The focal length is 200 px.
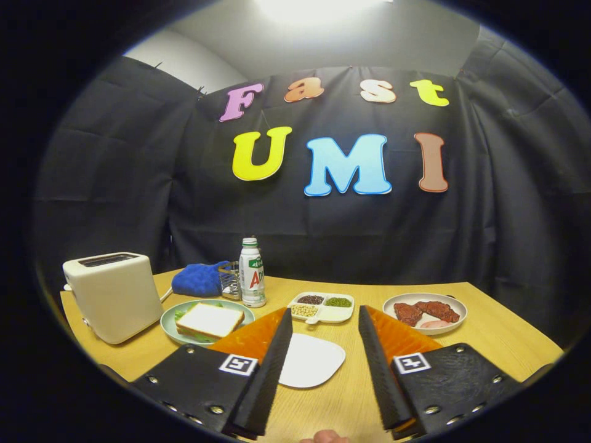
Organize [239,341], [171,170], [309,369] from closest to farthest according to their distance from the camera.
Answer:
[239,341], [309,369], [171,170]

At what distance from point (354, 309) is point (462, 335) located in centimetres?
28.4

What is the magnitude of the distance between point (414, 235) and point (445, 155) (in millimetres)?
451

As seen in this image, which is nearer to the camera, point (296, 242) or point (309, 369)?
point (309, 369)

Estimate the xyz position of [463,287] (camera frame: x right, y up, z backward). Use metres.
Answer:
(0.559, -0.256, -0.472)

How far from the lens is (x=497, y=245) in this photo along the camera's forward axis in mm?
541

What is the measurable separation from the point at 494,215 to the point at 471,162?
0.988 feet

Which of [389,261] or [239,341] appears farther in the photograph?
[389,261]

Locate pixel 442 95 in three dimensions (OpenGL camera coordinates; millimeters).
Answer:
(751, 827, -661)

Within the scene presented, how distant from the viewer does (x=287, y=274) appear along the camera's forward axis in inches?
34.00

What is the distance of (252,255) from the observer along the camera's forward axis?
19.43 inches

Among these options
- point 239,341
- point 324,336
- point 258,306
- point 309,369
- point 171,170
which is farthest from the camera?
point 171,170

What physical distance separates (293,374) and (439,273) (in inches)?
30.10

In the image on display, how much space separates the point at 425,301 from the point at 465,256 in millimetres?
459

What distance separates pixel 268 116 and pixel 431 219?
995 mm

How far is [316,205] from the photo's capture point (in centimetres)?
83.3

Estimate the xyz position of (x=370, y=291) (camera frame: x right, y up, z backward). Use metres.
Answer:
(0.228, -0.254, -0.563)

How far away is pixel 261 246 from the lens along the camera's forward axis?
0.904m

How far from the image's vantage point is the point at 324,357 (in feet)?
0.830

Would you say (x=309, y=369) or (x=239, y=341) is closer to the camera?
(x=239, y=341)

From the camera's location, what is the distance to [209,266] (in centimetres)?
64.4

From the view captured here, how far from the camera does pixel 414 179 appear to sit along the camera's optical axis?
0.711m

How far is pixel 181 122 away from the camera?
1.071 metres
